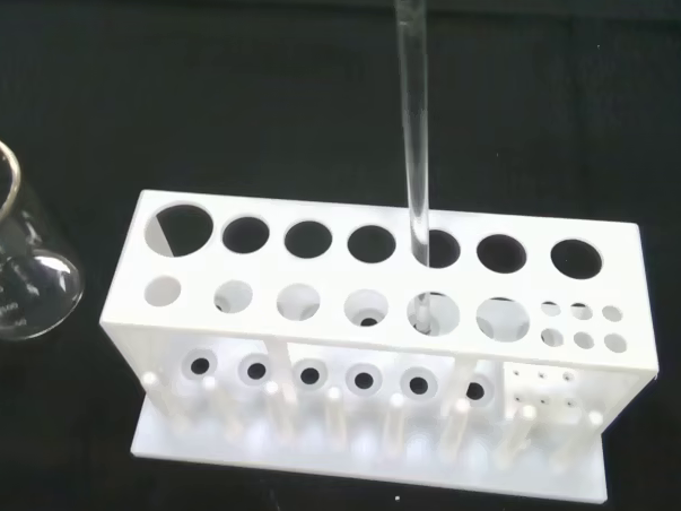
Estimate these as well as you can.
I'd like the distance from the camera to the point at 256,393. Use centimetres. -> Roughly 36cm
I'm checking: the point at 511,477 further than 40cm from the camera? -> No
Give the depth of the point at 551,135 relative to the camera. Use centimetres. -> Roughly 45cm
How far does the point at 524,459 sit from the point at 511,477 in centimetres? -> Roughly 1cm
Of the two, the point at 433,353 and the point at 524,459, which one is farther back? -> The point at 524,459
